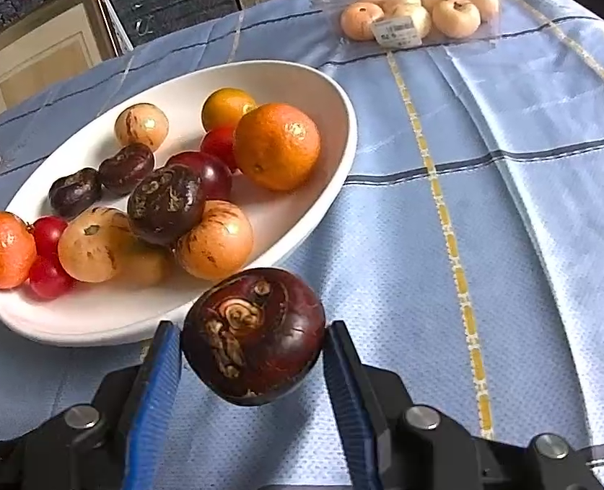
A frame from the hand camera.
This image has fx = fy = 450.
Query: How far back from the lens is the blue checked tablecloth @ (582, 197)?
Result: Maybe 198 mm.
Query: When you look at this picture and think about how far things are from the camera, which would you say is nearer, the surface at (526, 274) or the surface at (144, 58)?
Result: the surface at (526, 274)
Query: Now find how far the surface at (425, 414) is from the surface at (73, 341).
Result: It comes to 157 mm.
